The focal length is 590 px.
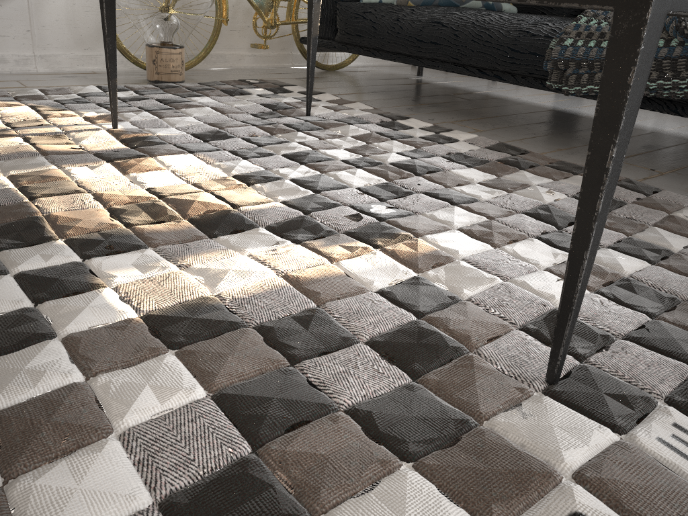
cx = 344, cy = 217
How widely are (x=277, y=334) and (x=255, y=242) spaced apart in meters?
0.31

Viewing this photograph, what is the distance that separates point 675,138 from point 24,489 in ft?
8.17

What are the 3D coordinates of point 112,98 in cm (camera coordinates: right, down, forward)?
(-65, -33, 167)

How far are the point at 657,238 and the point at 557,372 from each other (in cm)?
67

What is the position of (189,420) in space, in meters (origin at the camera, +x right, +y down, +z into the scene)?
(-0.16, 0.21, 0.60)

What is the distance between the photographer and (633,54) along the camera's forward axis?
56 centimetres

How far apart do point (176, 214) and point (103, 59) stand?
2041 mm

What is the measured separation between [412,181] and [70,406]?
3.32 ft

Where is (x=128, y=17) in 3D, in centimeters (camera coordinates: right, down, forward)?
(-90, -84, 248)

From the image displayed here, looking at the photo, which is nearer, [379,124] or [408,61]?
[379,124]

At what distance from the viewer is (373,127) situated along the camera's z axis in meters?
2.01

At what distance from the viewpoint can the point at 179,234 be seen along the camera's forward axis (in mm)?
1057

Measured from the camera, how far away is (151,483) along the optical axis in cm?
53

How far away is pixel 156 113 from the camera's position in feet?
6.38

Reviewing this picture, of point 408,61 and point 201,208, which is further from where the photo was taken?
point 408,61

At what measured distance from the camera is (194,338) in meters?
0.74

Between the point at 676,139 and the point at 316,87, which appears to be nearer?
the point at 676,139

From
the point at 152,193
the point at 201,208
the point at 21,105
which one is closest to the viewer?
the point at 201,208

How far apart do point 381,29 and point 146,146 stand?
4.36ft

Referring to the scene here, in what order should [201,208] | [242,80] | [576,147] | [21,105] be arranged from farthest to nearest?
1. [242,80]
2. [576,147]
3. [21,105]
4. [201,208]

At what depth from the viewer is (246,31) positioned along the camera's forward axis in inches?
130

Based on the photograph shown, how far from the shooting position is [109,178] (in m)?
1.31

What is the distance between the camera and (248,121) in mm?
1970
